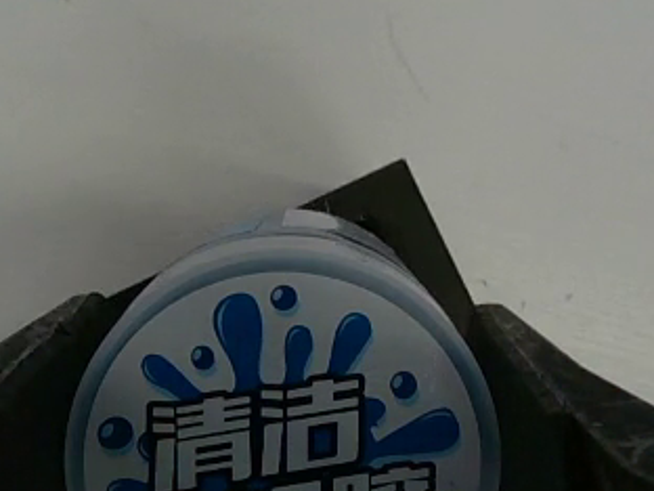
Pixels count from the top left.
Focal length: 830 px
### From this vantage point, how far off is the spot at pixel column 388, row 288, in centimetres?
11.4 cm

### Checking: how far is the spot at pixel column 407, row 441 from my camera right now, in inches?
4.6 in

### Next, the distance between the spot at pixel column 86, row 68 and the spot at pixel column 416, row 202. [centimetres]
19.5 cm

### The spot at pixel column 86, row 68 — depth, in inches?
14.2 in

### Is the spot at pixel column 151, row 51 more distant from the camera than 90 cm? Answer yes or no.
no

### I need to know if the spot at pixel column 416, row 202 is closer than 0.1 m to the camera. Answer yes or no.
no

